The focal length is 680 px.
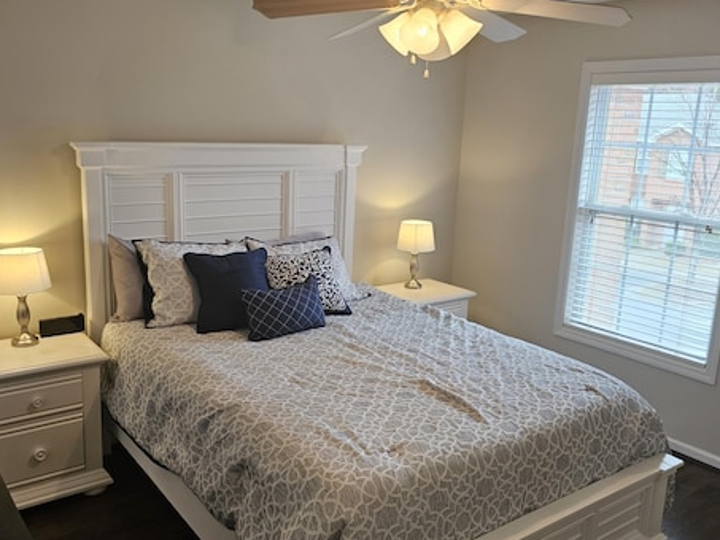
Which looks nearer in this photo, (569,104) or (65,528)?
(65,528)

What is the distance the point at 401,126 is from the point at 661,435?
8.17ft

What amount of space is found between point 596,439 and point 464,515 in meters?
0.66

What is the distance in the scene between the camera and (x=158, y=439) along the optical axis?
2678 millimetres

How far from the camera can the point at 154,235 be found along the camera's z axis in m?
3.49

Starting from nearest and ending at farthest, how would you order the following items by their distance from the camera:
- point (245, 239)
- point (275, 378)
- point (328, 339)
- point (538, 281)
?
point (275, 378)
point (328, 339)
point (245, 239)
point (538, 281)

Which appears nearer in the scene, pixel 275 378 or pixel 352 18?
pixel 275 378

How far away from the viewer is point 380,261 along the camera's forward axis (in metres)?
4.49

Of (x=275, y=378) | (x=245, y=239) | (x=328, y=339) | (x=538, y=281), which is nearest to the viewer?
(x=275, y=378)

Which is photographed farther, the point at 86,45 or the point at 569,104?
the point at 569,104

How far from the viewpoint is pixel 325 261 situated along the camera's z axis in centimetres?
355

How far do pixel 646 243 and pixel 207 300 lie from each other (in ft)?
7.89

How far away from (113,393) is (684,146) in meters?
3.09

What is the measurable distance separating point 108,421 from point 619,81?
3.24 metres

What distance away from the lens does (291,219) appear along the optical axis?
3910mm

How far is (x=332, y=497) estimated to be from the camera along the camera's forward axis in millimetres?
1854

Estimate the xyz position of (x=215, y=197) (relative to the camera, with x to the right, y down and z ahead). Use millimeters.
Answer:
(-771, -385, 3619)

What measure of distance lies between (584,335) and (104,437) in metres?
2.77

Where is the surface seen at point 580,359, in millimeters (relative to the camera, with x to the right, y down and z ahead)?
(1344, 547, 4131)

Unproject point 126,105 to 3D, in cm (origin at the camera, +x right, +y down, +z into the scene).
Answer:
(-114, -80, 332)

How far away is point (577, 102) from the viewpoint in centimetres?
396

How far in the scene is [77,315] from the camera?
3.32 metres

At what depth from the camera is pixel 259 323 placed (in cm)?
303
